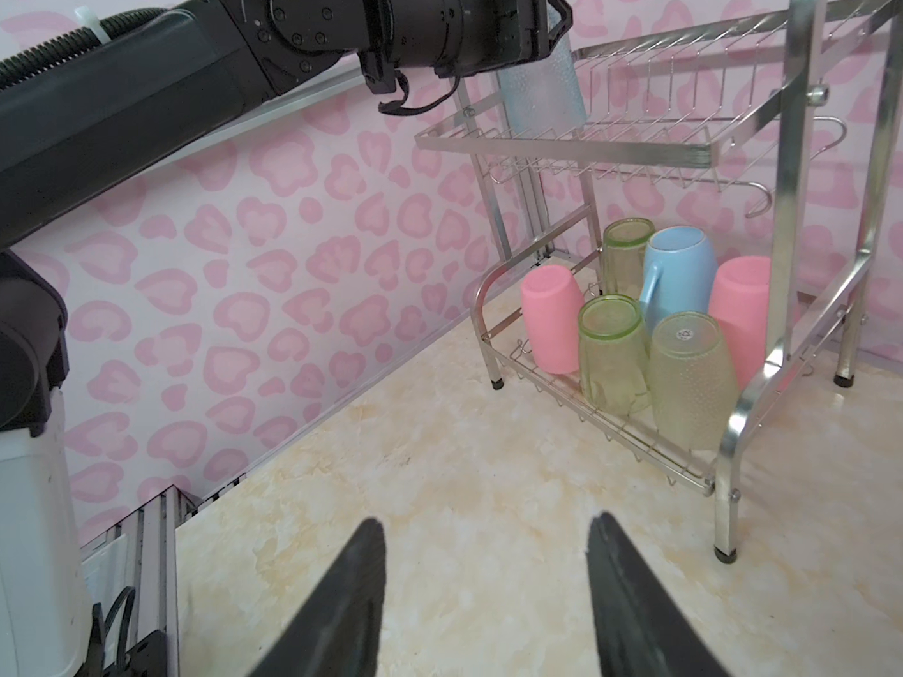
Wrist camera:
Input: Taking rightward in the camera view as positive, is the sideways position of the light-blue handled mug minus that of the gripper positive or negative?
Output: Positive
Input: Say someone nudges the light-blue handled mug straight away from the middle of the picture. Would it slide left or right?
Output: Right
